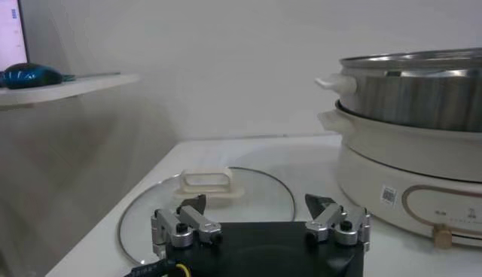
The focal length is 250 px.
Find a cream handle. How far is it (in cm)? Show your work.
Location: (339, 83)
Edges: (318, 84), (356, 84)
Size in the image = 356 - 318 = 38 px
Actual size ≈ 4.9 cm
Depth = focal length × actual size / size in the image = 250 × 4.9 / 38 = 32.2 cm
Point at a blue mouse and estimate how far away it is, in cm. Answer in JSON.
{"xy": [25, 75], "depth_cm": 38.3}
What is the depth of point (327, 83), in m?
0.346
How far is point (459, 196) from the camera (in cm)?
26.9
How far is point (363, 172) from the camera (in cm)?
34.9
